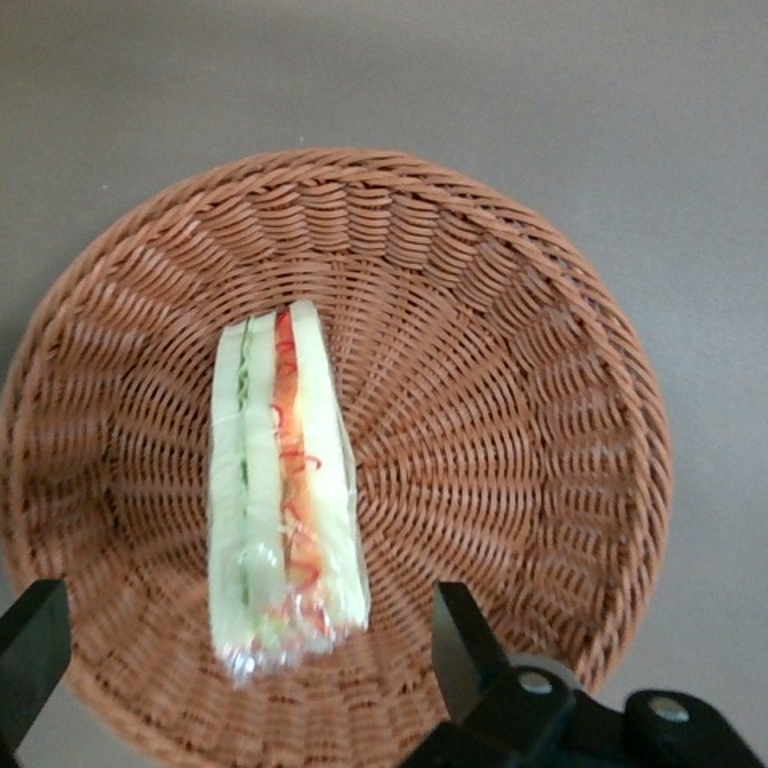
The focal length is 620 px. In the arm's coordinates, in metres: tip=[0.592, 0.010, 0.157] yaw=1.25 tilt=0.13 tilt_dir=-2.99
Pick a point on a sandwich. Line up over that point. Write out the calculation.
Sandwich: at (277, 495)
Going straight down, the gripper lands at: (272, 542)
Error right in the picture ≈ 0.001 m
Error up in the picture ≈ 0.013 m
Picture right, in the arm's axes = (cos(yaw), sin(yaw)) = (cos(1.25), sin(1.25)) = (0.315, 0.949)
Picture up, in the arm's axes = (-sin(yaw), cos(yaw)) = (-0.949, 0.315)
Move = error right × picture right + error up × picture up = 0.001 × (0.315, 0.949) + 0.013 × (-0.949, 0.315) = (-0.012, 0.005) m
Target = tip + move = (0.592, 0.010) + (-0.012, 0.005) = (0.580, 0.015) m
Length of the move = √((-0.012)² + 0.005²) = 0.013 m
Lined up already (within 0.02 m)? 0.013 < 0.02, so yes
